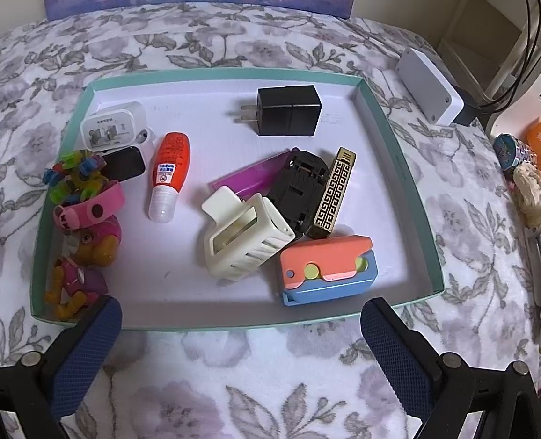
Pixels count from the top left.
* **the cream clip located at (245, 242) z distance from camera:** 161 mm
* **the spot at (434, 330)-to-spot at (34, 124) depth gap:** 31 mm
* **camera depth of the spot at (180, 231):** 201 mm
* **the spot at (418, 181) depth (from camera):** 262 mm
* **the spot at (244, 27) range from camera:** 336 mm
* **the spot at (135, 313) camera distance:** 171 mm
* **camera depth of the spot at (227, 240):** 177 mm
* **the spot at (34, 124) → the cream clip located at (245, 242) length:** 283 mm
